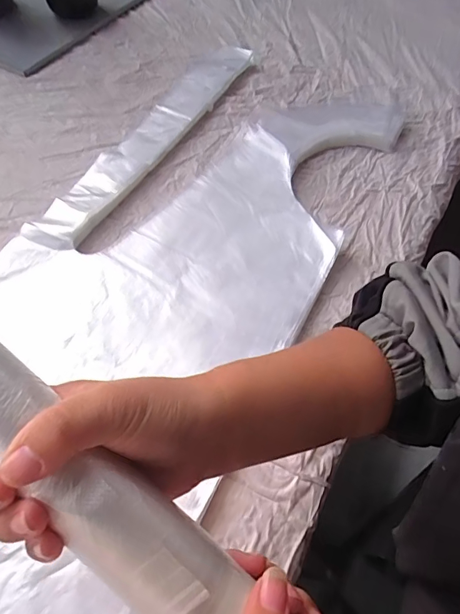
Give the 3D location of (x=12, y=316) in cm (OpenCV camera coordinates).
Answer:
(-20.9, 0.9, 41.6)

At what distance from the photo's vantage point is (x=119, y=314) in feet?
1.377

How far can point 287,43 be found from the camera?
71.0cm

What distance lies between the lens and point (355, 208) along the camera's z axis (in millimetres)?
523

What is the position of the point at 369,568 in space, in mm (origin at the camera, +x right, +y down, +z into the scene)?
(102, 192, 319)

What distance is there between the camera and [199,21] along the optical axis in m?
0.756

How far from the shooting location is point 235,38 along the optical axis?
0.726 m

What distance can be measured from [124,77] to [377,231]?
436mm

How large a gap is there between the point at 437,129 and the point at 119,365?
21.29 inches

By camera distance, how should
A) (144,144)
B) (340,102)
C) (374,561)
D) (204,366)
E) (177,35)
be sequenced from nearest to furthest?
(374,561), (204,366), (144,144), (340,102), (177,35)

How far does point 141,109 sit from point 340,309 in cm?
39.8

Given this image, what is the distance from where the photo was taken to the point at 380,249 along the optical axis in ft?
1.603

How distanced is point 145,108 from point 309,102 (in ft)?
0.766

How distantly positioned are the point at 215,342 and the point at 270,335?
5.3 cm

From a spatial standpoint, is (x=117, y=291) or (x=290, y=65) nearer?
(x=117, y=291)

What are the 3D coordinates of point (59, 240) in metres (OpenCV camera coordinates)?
(-0.180, -0.070, 0.456)

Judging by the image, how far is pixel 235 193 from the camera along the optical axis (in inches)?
20.17

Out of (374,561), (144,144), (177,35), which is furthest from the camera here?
(177,35)

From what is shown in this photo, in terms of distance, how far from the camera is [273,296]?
43.9cm

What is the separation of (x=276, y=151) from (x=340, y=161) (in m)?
0.091

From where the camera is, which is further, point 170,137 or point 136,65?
point 136,65

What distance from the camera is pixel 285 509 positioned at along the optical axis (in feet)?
1.132

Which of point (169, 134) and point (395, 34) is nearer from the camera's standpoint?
point (169, 134)
